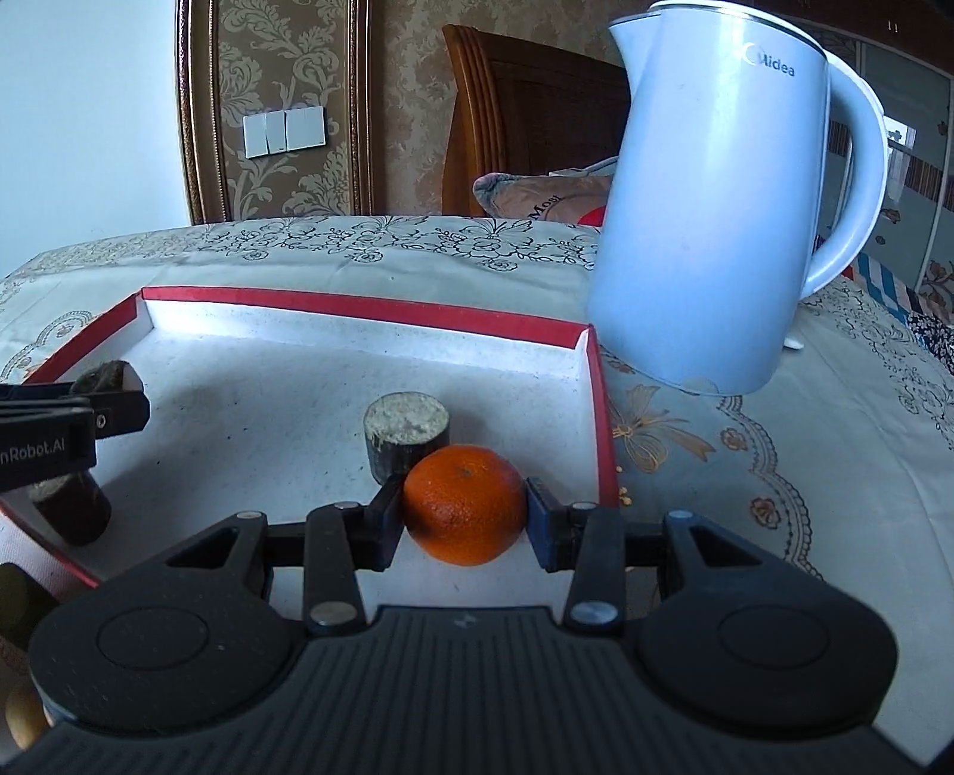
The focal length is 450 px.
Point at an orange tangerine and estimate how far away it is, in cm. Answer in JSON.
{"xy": [465, 504], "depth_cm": 11.8}
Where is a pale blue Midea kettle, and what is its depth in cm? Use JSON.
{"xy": [716, 209], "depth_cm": 19.8}
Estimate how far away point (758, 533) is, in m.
0.155
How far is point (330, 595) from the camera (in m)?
0.061
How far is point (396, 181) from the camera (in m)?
1.016
